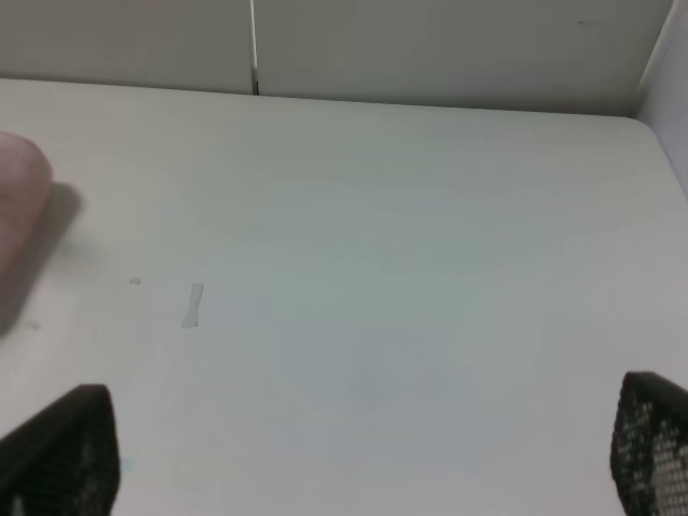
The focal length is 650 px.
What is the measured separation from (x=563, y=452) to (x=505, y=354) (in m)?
0.079

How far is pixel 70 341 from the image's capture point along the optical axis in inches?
17.90

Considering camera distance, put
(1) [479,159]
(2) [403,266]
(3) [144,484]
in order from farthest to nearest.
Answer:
1. (1) [479,159]
2. (2) [403,266]
3. (3) [144,484]

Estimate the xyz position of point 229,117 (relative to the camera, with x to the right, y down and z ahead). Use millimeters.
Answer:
(-124, -151, 692)

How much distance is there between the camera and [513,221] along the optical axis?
58.0 centimetres

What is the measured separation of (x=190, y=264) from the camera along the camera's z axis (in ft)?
1.689

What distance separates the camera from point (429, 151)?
0.659 metres

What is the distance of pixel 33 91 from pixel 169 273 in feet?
1.113

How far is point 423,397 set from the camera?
440mm

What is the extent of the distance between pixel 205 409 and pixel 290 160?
11.32 inches

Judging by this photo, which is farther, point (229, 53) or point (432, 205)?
point (229, 53)

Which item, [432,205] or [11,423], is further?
[432,205]

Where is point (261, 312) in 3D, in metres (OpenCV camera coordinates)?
(-0.063, 0.038, 0.481)

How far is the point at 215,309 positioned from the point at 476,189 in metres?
0.275

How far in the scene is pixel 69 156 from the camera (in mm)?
621

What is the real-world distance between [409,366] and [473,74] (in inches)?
16.68

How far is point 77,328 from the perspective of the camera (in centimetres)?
46.3

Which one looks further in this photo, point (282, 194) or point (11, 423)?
point (282, 194)

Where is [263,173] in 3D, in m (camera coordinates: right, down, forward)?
(-0.078, -0.082, 0.614)

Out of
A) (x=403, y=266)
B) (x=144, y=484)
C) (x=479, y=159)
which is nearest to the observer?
(x=144, y=484)

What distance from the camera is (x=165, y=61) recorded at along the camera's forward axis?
0.754 meters

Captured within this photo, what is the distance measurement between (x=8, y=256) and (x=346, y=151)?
0.317 metres

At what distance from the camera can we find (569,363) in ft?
1.541
